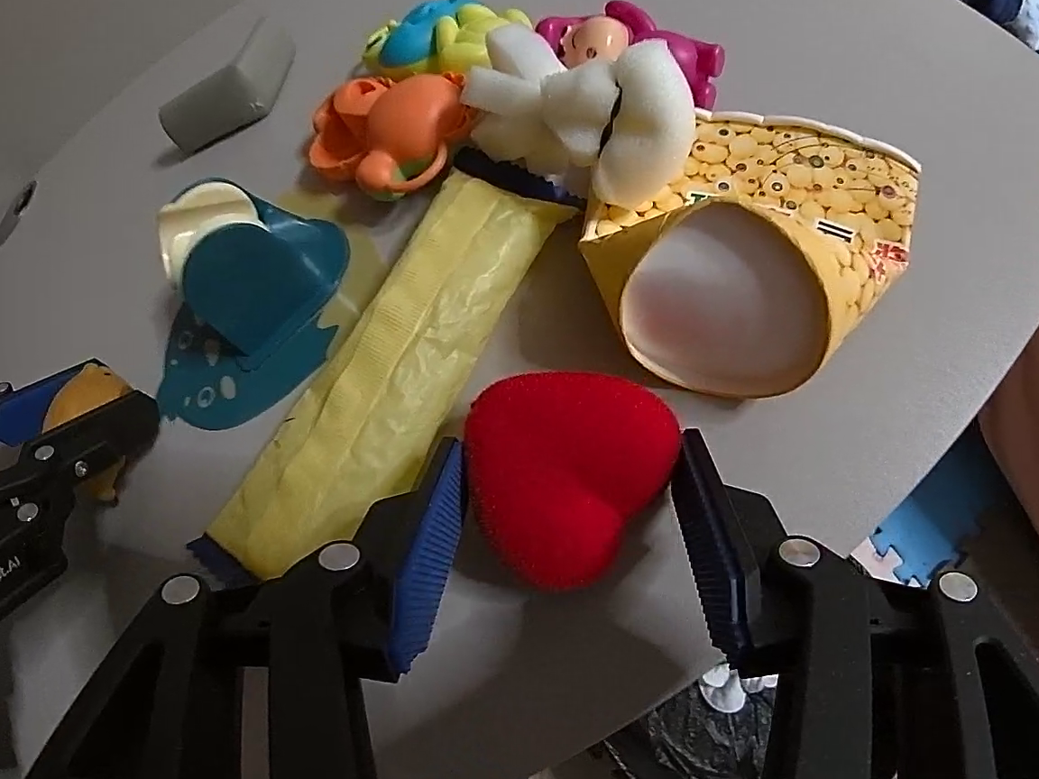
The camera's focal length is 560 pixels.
Question: From this vantage point, how far off is the red heart-shaped sponge at 567,455?
Answer: 10.6 centimeters

Question: The red heart-shaped sponge at 567,455 width?
Answer: 4.0 centimeters

